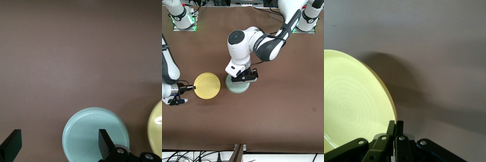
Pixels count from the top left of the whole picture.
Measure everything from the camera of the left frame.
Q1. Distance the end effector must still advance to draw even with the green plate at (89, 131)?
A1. Looks like 16.3 cm.

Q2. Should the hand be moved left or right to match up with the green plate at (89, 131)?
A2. Should be right.

